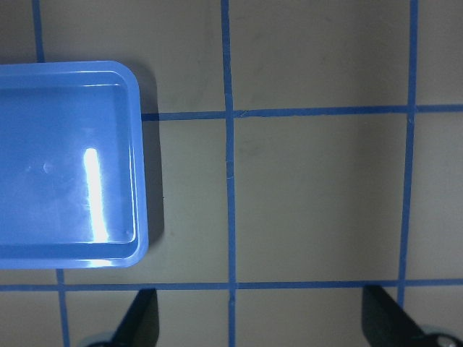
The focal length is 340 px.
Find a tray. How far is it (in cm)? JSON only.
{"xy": [73, 199], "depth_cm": 46.4}
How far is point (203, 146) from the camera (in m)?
0.45
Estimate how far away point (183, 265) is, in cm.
47.7
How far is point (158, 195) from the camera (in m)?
0.46
